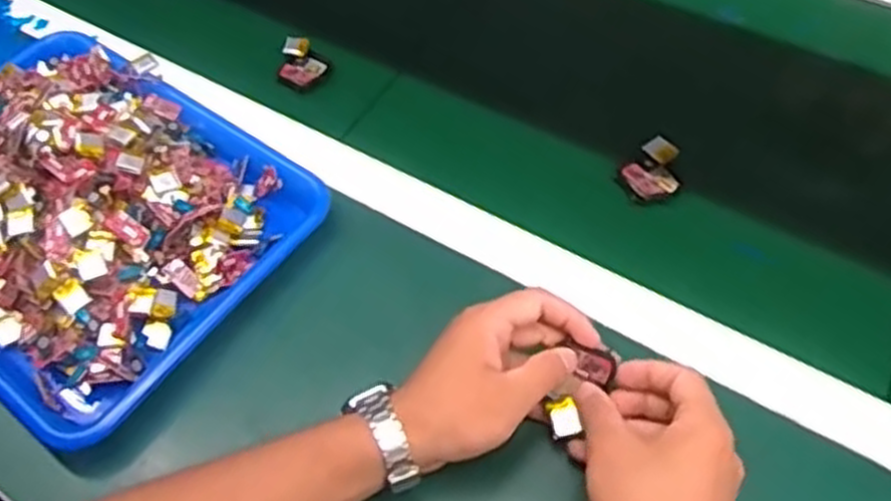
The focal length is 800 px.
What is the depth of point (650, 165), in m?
0.60
